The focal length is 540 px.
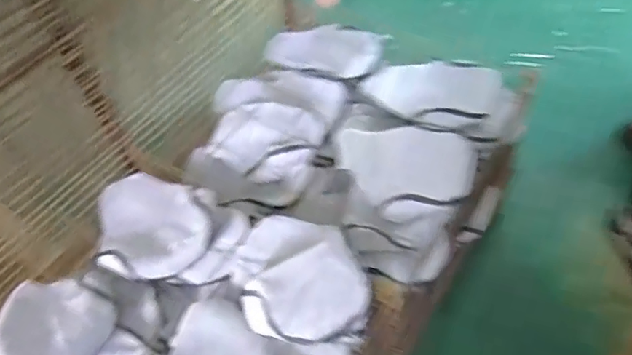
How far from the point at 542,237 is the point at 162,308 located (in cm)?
88.6

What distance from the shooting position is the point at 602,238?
1249 millimetres

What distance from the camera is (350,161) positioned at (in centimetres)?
102.8

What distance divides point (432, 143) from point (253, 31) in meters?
0.581

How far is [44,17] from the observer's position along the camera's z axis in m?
0.874

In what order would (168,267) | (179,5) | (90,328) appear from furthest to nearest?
(179,5)
(168,267)
(90,328)

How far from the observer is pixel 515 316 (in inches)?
48.86

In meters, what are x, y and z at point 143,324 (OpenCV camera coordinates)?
(-0.292, 0.249, 0.914)

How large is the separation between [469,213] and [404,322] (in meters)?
0.274

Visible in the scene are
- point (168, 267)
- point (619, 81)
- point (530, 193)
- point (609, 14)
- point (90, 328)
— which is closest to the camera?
point (90, 328)

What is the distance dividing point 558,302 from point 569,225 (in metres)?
0.188

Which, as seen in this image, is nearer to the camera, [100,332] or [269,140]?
[100,332]

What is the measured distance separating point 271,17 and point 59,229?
0.703m

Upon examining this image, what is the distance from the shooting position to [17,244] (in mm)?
1067

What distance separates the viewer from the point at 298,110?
3.815 feet

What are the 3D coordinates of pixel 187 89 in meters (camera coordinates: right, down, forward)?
(-0.292, -0.201, 1.225)

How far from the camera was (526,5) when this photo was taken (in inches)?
79.07

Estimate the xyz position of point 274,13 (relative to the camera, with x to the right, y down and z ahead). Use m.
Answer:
(-0.105, -0.413, 1.355)

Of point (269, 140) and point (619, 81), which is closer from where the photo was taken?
point (269, 140)

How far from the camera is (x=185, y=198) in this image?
109.4cm

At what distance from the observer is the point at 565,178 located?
1353 millimetres

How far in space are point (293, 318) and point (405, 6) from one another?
5.810 ft

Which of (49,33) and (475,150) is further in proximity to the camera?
(475,150)
